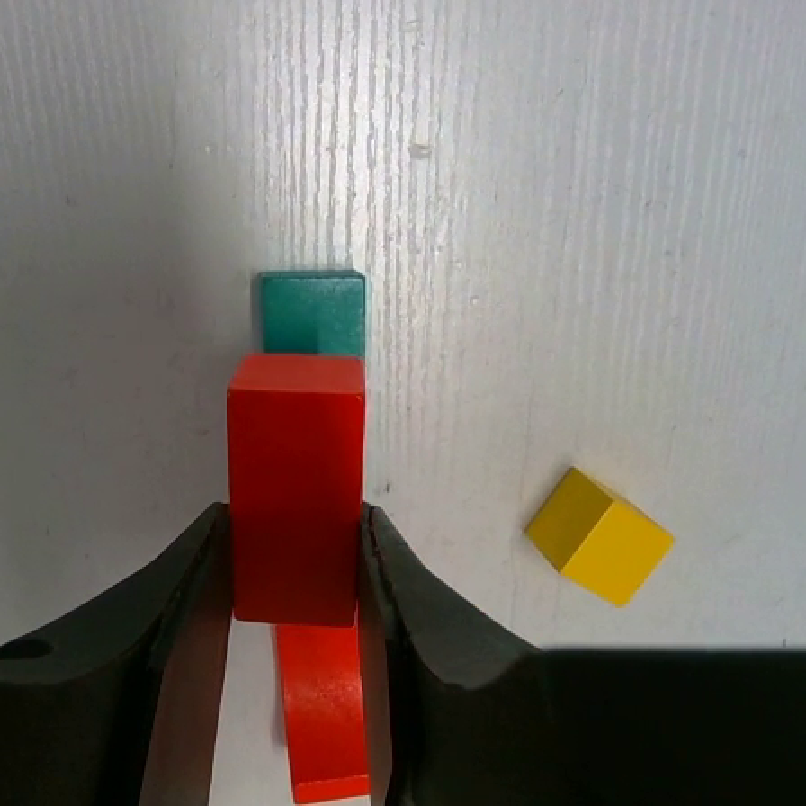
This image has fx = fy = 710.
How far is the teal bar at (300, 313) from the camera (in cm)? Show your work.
True span ≈ 2.6 cm
Edge pixels: (259, 313), (366, 313)
Span in pixels = 366 - 259 = 107 px
Distance from the camera = focal length × true span / span in pixels = 710 × 2.6 / 107 = 17.3 cm
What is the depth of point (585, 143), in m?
0.177
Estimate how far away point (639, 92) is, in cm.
17.5
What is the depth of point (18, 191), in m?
0.163
